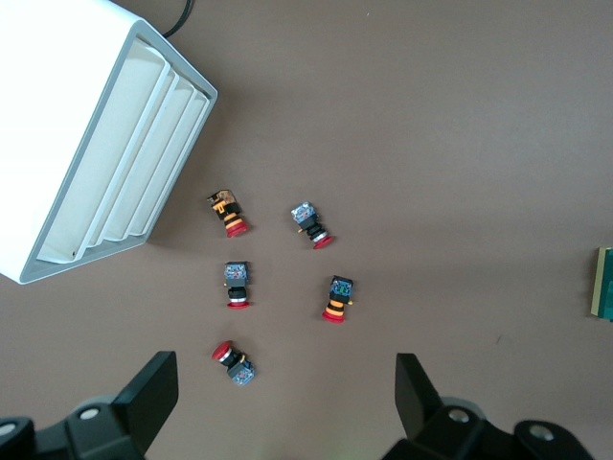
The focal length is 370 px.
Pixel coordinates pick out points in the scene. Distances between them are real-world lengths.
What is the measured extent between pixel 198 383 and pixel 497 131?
27.09 inches

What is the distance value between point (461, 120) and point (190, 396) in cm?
68.5

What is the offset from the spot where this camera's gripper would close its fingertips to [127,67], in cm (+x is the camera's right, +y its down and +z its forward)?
(-17.3, -23.0, 20.7)

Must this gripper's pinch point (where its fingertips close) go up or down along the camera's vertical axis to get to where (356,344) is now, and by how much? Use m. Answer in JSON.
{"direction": "down", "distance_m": 0.137}

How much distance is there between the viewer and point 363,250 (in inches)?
25.44

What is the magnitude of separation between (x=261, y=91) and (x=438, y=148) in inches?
12.18

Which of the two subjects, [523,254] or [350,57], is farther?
[523,254]

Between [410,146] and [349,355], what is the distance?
1.254ft

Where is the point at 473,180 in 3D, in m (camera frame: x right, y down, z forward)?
(0.280, -0.091, 0.630)

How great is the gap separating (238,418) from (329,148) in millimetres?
518

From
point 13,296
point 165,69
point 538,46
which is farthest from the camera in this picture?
point 13,296

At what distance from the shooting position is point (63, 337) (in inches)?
26.35

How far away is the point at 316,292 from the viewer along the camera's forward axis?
656mm

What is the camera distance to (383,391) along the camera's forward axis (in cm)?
67.9

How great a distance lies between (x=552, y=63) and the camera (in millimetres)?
605

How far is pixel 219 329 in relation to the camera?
666 mm

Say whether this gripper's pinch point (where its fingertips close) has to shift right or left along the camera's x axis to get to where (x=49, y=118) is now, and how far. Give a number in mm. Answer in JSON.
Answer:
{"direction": "left", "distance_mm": 233}

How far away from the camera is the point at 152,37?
1.201 ft

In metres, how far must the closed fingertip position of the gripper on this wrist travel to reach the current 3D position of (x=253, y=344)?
0.531

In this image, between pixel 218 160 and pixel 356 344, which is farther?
pixel 356 344

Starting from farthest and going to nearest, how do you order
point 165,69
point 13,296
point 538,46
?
1. point 13,296
2. point 538,46
3. point 165,69

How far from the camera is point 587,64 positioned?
1.987 ft

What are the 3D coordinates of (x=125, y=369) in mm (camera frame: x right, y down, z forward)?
(-337, 248, 677)

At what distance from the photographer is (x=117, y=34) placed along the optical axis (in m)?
0.333

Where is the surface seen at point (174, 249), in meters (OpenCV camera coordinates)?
(-0.235, 0.027, 0.648)

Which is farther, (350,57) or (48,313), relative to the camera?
(48,313)

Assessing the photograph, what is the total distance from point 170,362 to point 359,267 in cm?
52.4
